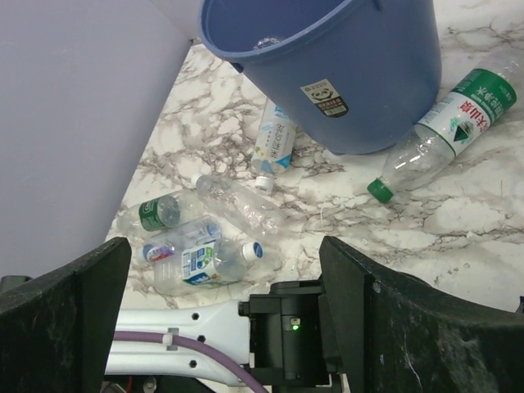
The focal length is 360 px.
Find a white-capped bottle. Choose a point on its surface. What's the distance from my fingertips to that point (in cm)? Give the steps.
Where the fingertips would meet: at (222, 242), depth ≈ 14.9 cm
White-capped bottle: at (209, 266), depth ≈ 54.5 cm
Ahead = object depth − fingertip depth = 54.5 − 14.9 = 39.6 cm
Right of the fingertips ≈ -3.9 cm
Down from the fingertips ≈ 8.5 cm
Total distance = √(ahead² + right² + down²) = √(39.6² + (-3.9)² + 8.5²) = 40.7 cm
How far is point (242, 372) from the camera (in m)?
0.25
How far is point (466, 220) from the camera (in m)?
0.42
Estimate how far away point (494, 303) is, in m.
0.37
